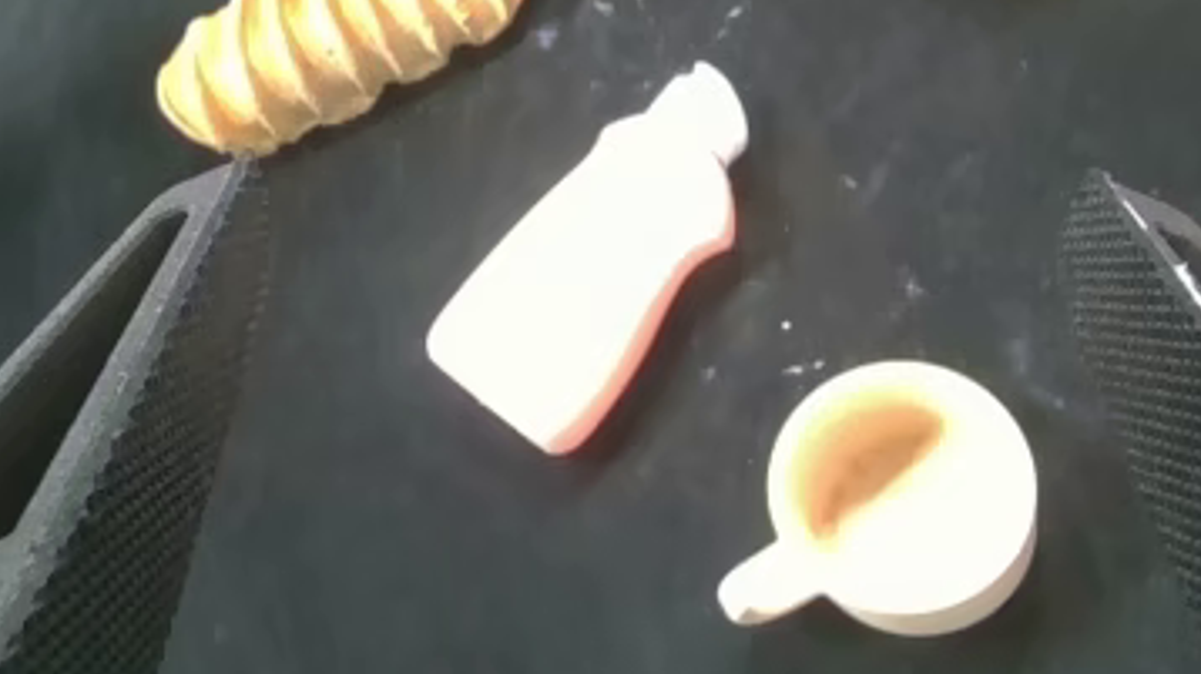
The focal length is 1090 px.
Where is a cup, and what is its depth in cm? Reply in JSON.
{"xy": [900, 501], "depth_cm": 26.7}
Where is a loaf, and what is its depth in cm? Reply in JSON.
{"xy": [350, 5], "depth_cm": 37.2}
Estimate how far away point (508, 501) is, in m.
0.307
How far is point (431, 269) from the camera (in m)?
0.354
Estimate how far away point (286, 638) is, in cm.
31.4
